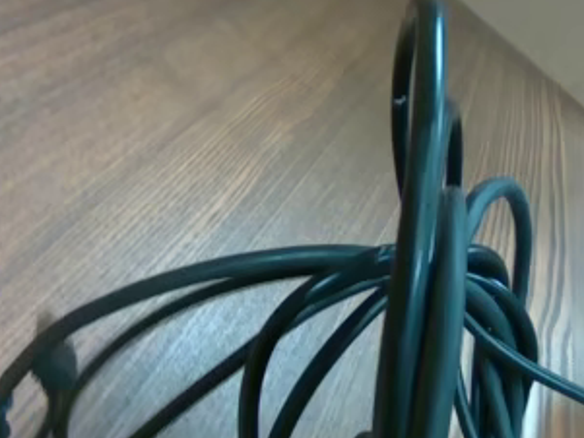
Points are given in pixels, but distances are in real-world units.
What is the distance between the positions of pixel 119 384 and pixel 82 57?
20.6 centimetres

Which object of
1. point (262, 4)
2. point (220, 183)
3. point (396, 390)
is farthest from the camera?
point (262, 4)

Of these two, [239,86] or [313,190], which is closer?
[313,190]

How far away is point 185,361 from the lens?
0.290 meters

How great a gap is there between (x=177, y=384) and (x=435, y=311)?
0.223 metres

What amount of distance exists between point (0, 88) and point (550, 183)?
1.649ft

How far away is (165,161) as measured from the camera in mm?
366

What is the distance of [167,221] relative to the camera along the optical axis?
33.9 centimetres

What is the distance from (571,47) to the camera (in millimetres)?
838

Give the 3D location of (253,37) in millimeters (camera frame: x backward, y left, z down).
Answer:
(-502, 27, -139)

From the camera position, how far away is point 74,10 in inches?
16.30

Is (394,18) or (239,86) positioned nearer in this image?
(239,86)

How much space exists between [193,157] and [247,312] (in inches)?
4.10

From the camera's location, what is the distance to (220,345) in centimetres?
30.4

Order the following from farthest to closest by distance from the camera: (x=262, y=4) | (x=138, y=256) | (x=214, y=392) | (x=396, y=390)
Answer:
(x=262, y=4) > (x=138, y=256) > (x=214, y=392) > (x=396, y=390)

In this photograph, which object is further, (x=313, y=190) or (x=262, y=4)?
(x=262, y=4)

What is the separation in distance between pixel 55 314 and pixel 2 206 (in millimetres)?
57

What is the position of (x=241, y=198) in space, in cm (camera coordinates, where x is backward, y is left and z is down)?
(-37.8, 2.7, -1.2)

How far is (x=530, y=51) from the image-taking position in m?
0.862

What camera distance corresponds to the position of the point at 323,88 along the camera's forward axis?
0.507m

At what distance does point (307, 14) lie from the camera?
577 mm

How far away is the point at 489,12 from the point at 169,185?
2.180 feet

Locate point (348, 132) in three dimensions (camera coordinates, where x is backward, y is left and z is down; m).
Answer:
(-0.484, -0.044, -0.066)
